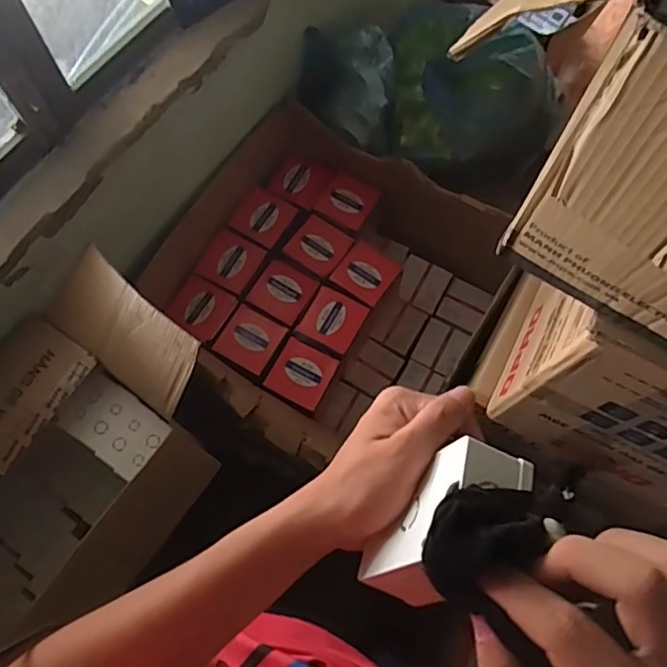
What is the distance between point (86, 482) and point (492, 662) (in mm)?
913

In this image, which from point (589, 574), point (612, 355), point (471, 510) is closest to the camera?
point (589, 574)

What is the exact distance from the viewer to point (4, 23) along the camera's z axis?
75.3 cm

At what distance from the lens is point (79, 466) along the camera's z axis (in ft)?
3.310

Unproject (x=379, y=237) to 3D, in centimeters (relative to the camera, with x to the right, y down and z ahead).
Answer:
(11.4, -24.0, 147.1)

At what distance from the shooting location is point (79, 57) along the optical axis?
2.899 feet

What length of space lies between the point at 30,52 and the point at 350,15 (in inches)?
32.51

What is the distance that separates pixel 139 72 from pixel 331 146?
0.509 m

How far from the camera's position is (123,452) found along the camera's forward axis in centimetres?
89.9

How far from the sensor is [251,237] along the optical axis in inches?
50.94

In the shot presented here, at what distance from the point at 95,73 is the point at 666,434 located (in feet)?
3.096

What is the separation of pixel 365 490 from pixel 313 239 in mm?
1024

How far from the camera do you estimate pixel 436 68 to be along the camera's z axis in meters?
1.114

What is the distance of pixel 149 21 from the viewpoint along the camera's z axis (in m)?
0.954

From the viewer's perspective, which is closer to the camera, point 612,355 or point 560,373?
point 612,355

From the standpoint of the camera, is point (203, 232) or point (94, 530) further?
point (203, 232)

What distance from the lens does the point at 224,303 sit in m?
1.240

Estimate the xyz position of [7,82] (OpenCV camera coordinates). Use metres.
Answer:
(-0.441, -0.339, 0.796)

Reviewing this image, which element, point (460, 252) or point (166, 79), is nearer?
point (166, 79)

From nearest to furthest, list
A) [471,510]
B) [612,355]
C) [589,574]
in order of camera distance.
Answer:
[589,574], [471,510], [612,355]

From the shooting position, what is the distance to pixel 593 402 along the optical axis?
676 millimetres

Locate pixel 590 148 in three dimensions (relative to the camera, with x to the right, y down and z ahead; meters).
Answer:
(0.170, -0.122, 0.391)

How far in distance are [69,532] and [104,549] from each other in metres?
0.188
